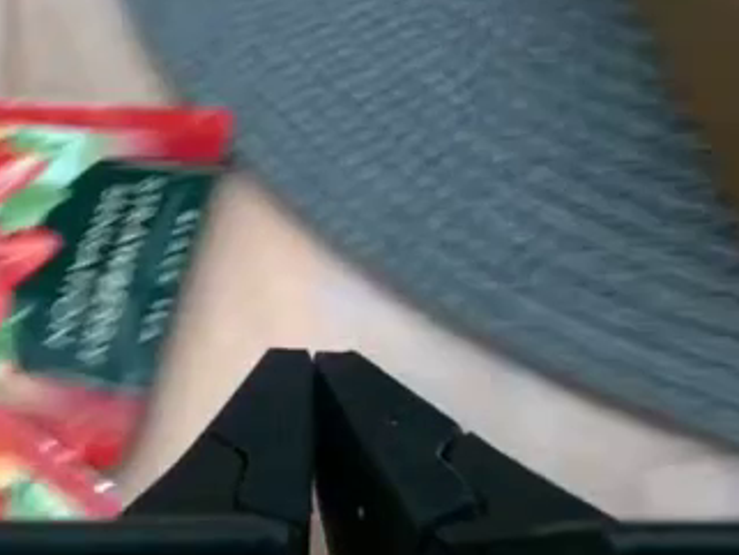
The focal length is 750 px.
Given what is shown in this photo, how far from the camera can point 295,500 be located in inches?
2.48

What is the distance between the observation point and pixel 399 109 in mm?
135

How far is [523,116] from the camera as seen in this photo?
0.431ft

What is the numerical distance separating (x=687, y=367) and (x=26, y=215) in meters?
0.113

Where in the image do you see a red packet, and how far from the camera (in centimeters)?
(14, 270), 12.9 centimeters

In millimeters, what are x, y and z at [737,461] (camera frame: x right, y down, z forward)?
(47, 24, 107)

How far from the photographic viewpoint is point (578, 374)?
11.3 cm

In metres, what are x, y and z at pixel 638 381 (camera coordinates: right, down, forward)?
(0.036, 0.014, 0.112)

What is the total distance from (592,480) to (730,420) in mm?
20

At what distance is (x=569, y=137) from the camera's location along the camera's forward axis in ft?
0.422

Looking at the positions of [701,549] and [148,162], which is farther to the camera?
[148,162]

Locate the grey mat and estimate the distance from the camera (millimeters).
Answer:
(463, 123), 132 millimeters

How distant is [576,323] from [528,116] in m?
0.037

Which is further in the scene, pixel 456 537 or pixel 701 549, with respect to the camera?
pixel 456 537

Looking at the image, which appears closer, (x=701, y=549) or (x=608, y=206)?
(x=701, y=549)

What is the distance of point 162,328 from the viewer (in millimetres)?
122

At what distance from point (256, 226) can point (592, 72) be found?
0.207ft

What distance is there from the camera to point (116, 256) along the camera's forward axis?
0.128 meters

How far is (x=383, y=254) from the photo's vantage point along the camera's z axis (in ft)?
0.408
